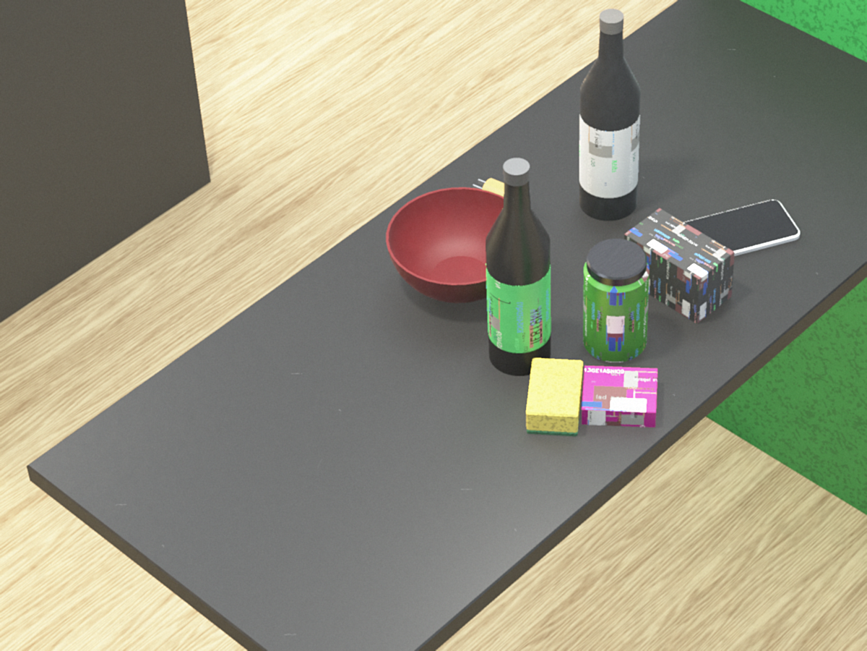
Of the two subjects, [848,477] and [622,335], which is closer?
[622,335]

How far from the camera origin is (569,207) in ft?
9.84

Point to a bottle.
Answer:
[609, 128]

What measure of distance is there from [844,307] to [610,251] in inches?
35.31

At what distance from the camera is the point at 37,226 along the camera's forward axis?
13.502 feet

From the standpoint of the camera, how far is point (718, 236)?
9.631ft

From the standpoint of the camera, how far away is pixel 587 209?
9.779 feet

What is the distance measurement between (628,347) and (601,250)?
0.421ft

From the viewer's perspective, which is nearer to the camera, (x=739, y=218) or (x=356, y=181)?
(x=739, y=218)

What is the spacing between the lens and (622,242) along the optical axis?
2734 millimetres

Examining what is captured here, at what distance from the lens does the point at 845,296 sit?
3.50m

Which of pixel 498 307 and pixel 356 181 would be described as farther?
pixel 356 181

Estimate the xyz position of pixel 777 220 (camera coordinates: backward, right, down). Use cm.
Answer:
(-295.2, 44.4, -13.5)

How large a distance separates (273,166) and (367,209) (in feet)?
0.75

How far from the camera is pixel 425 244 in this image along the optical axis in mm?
2931

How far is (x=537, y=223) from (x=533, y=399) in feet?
0.69

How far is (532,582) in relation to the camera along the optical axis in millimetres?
3684

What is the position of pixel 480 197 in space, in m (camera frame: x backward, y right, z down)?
(-2.925, 0.061, -0.163)
